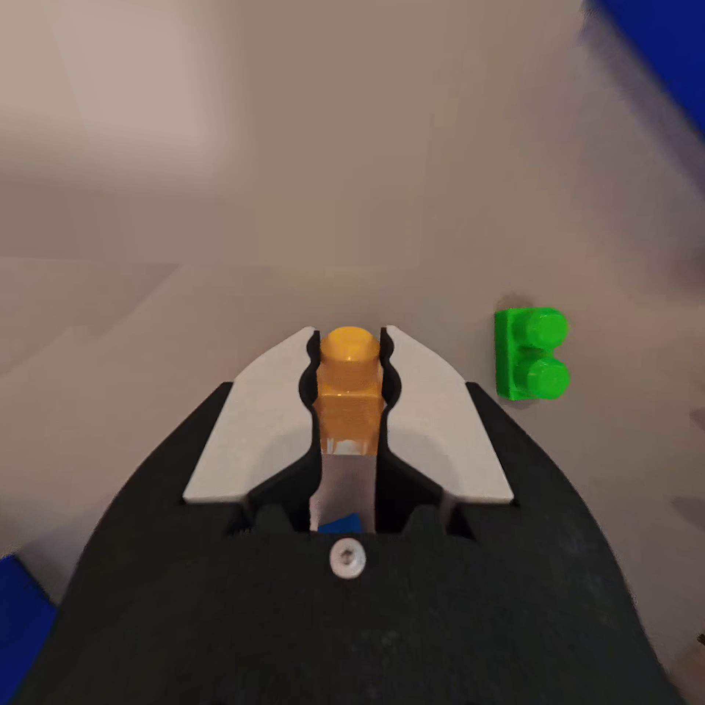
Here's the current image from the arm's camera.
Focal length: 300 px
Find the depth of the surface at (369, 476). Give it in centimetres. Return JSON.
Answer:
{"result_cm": 21.9}
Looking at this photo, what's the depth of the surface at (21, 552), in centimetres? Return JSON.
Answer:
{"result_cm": 20.7}
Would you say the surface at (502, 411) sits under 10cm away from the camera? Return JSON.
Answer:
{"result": true}
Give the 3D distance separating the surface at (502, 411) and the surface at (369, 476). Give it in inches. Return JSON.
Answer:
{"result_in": 6.2}
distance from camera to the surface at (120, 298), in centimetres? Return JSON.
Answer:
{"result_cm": 21.1}
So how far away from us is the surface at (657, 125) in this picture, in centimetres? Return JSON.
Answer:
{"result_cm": 22.5}
